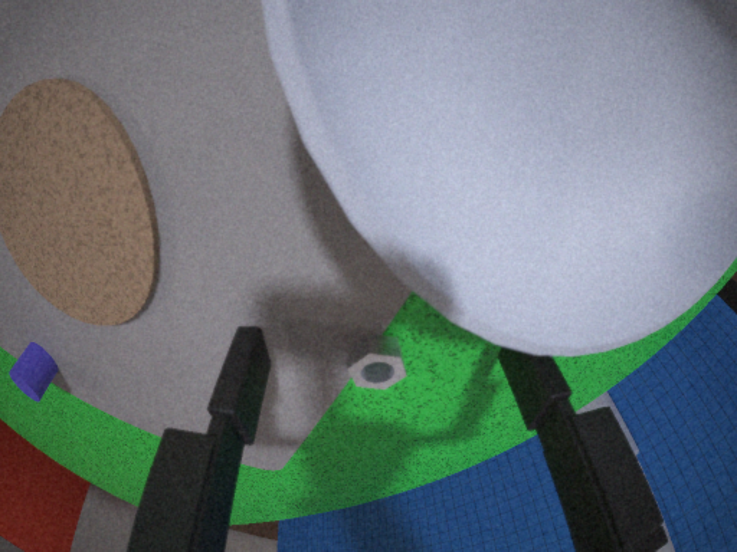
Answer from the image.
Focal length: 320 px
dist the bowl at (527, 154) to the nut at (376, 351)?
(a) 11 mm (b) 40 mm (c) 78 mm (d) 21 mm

c

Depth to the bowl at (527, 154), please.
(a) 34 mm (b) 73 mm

b

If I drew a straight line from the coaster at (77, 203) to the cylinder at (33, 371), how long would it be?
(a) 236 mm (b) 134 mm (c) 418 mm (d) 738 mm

b

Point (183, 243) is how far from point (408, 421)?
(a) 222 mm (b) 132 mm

b

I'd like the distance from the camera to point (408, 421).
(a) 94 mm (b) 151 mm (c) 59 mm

b

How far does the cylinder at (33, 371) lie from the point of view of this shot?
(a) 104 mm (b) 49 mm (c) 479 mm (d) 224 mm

a

